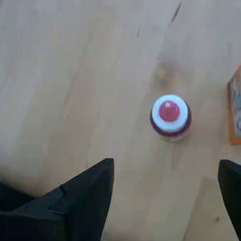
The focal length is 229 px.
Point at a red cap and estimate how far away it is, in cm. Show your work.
Position in the image: (168, 115)
Endpoints: (158, 110), (179, 110)
Apparent size = 179 - 158 = 21 px
Real size ≈ 1.6 cm
Depth = focal length × real size / apparent size = 229 × 1.6 / 21 = 17.4 cm
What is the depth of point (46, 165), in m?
0.281
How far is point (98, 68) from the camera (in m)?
0.285
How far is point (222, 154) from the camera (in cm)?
25.6
